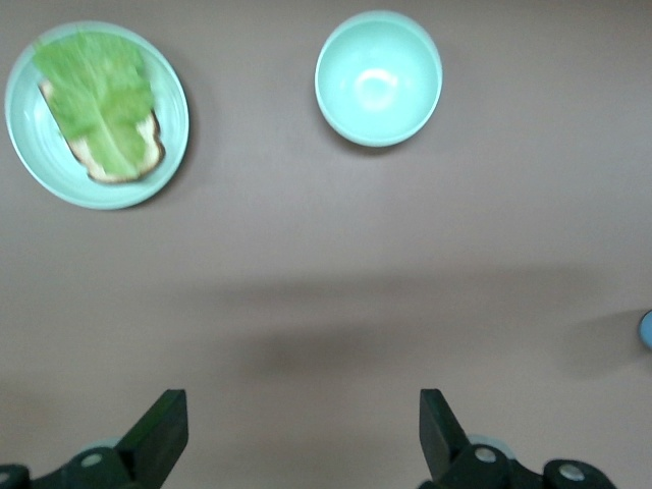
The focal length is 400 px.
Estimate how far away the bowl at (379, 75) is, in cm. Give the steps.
True span ≈ 13.6 cm
Edges: (315, 78), (442, 78)
Span in the image = 442 - 315 = 127 px
Distance from the camera = focal length · true span / span in the image = 400 · 13.6 / 127 = 42.8 cm
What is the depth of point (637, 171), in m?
0.490
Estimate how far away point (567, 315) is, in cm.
50.9
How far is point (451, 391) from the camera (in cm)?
51.6
